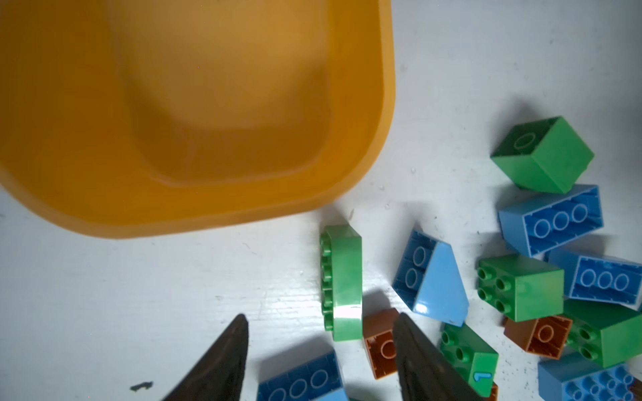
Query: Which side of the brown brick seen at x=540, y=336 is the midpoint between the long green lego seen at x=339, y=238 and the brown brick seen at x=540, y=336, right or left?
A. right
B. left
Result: B
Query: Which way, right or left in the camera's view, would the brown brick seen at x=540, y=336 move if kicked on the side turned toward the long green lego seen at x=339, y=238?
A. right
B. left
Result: A
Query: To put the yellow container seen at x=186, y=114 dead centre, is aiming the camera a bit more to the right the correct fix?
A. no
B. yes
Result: A
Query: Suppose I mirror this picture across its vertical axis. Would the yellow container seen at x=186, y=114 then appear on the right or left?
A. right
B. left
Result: A
